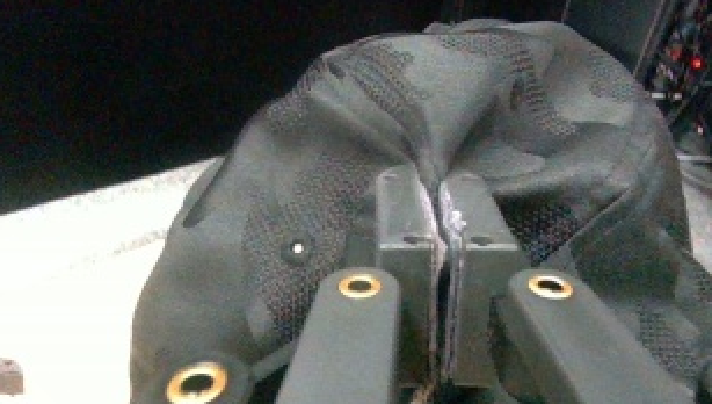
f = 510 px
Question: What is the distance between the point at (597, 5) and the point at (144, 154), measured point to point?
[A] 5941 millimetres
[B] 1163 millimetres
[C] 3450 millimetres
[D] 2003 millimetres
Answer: B

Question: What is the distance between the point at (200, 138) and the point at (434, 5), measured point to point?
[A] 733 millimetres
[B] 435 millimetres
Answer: A

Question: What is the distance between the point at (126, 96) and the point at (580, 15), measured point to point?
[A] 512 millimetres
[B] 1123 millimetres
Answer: B

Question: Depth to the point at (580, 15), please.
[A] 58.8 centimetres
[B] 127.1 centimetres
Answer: B

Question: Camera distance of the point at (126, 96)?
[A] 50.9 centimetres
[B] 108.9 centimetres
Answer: B

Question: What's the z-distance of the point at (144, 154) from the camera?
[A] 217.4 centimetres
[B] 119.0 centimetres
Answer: B

